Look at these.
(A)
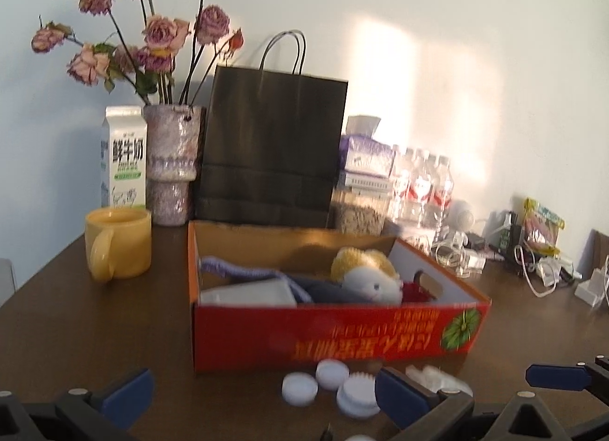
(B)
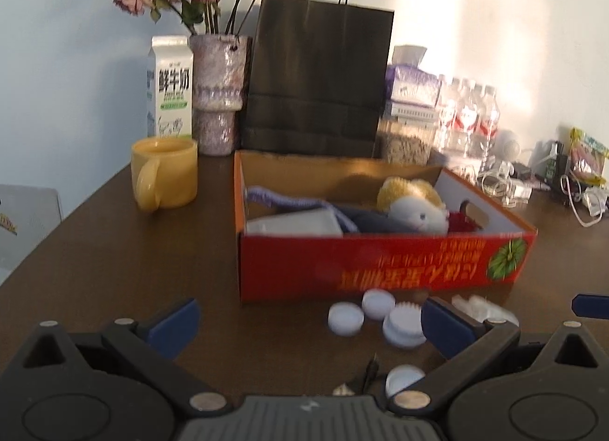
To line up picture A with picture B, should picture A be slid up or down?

Up

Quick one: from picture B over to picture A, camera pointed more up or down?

Up

